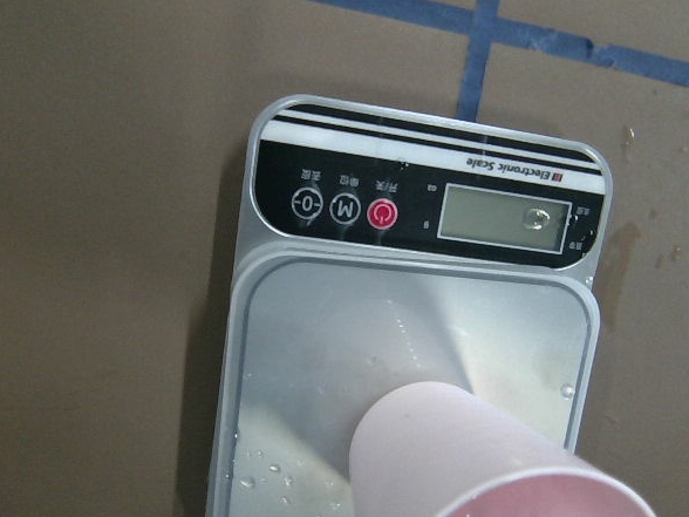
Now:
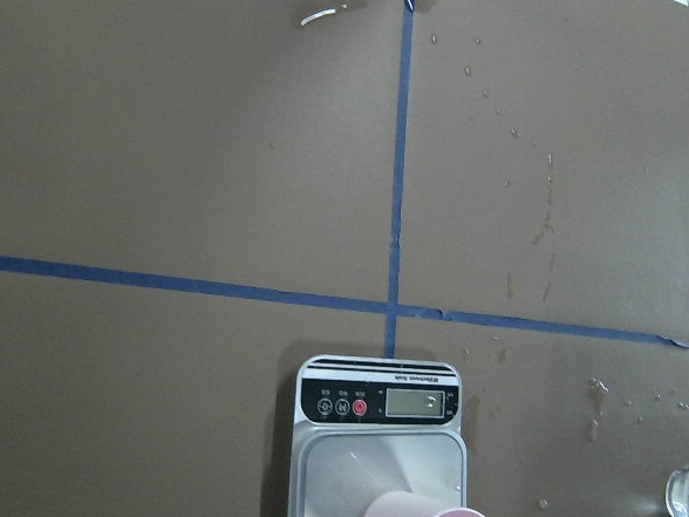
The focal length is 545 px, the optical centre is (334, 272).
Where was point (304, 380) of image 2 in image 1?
[264, 144]
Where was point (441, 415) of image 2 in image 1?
[556, 249]
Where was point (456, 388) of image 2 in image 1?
[598, 199]
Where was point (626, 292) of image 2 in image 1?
out of view
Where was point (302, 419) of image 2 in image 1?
[256, 222]
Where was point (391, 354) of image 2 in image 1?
[470, 118]
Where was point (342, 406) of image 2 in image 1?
[345, 207]
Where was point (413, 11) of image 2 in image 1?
out of view
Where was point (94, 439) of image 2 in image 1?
out of view
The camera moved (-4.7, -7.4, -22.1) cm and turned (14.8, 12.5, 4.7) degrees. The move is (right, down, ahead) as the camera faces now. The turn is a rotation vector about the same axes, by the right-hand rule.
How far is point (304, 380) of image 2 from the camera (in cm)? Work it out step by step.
Same point in image 1: (264, 144)
Lens distortion: small
Corrected for the turn = (264, 144) rotated by (-14.8, -12.5, -4.7) degrees = (136, 296)
Shift in x = 136 - 304 = -168 px
Pixels from centre = 136 - 334 = -198 px
Depth = (focal length * move right - pixels from centre * move ahead) / shift = (545 * (-4.7) - (-198) * (-22.1)) / (-168) = (-2561.5 - 4375.8) / (-168) = -6937.3 / (-168) = 41.3 cm
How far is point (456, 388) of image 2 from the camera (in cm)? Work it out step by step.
Same point in image 1: (598, 199)
Lens distortion: small
Corrected for the turn = (598, 199) rotated by (-14.8, -12.5, -4.7) degrees = (461, 326)
Shift in y = 326 - 388 = -62 px
Pixels from centre = 326 - 272 = 54 px
Depth = (focal length * move down - pixels from centre * move ahead) / shift = (545 * (-7.4) - 54 * (-22.1)) / (-62) = (-4033 - (-1193.4)) / (-62) = -2839.6 / (-62) = 45.8 cm
